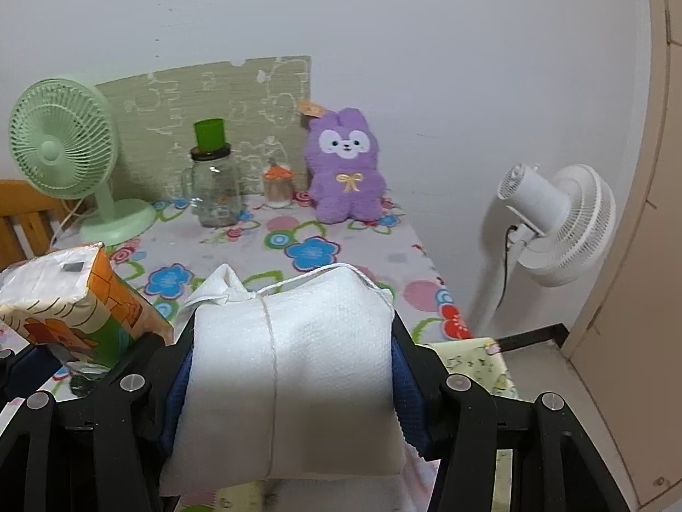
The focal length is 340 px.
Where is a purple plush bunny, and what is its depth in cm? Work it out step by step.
Location: (345, 170)
Endpoints: (310, 171), (378, 163)
Size in the image = sqrt((378 - 310)**2 + (171 - 163)**2) = 68 px
True size ~ 12.4 cm
Depth = focal length * true size / size in the image = 340 * 12.4 / 68 = 62.0 cm
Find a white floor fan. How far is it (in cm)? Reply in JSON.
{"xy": [556, 216], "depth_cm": 54.6}
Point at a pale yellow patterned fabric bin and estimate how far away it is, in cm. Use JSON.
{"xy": [473, 359], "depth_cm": 23.0}
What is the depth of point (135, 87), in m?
0.594
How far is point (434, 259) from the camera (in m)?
0.826
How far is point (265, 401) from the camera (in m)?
0.078
